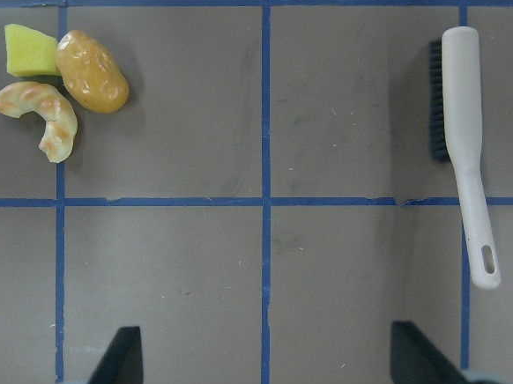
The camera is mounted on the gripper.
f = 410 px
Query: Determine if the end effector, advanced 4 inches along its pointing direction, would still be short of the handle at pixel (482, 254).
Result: yes
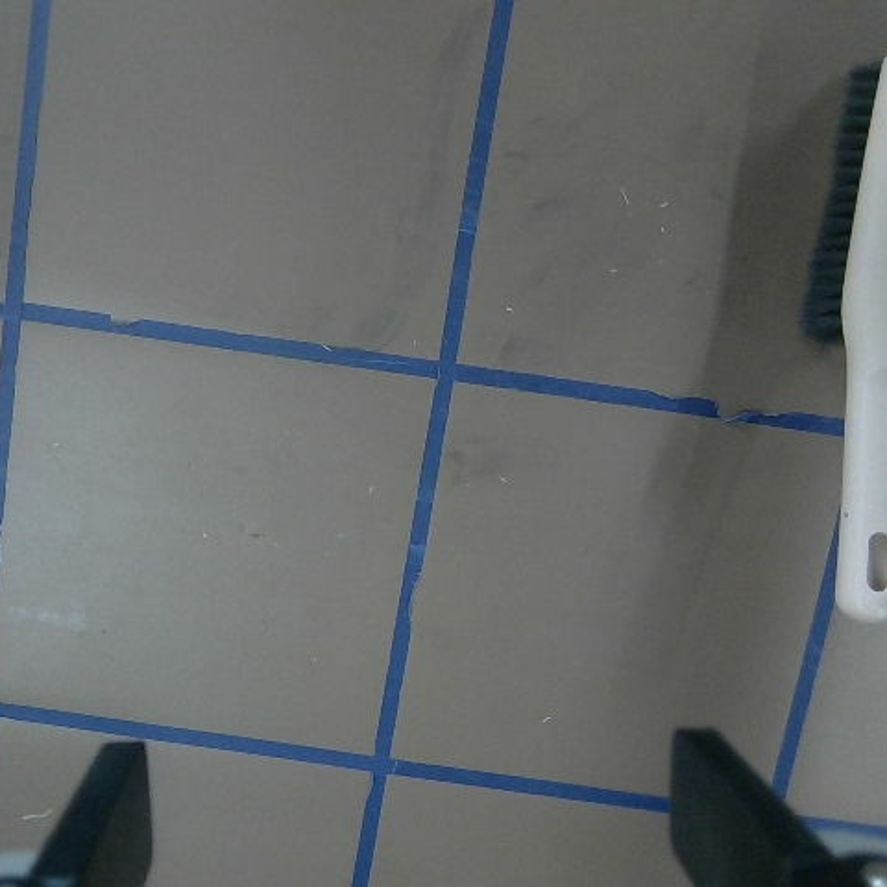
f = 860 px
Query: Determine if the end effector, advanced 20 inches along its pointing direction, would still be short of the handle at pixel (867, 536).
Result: no
